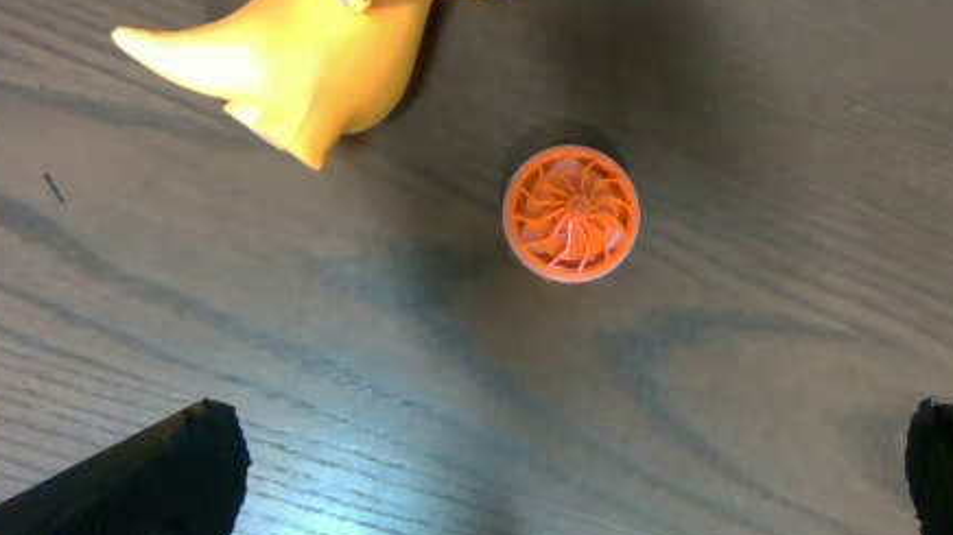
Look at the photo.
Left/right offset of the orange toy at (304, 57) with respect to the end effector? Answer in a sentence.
The left/right displacement of the orange toy at (304, 57) relative to the tool tip is 8.4 cm to the left.
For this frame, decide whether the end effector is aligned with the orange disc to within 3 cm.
nope
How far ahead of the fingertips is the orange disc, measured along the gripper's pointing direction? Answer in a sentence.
To be level with the orange disc, the gripper must still advance 15.8 cm.
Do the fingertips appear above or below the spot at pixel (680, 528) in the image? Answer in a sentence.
In the image, the fingertips are above the spot at pixel (680, 528).
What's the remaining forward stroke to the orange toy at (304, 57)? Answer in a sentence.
The axial distance from the jaws to the orange toy at (304, 57) is 14.9 cm.
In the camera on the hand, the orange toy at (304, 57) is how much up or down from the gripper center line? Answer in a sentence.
In the wrist view, the vertical jog that puts the tool tip in line with the orange toy at (304, 57) is 1.1 cm up.
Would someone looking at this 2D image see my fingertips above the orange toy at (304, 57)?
Nope.
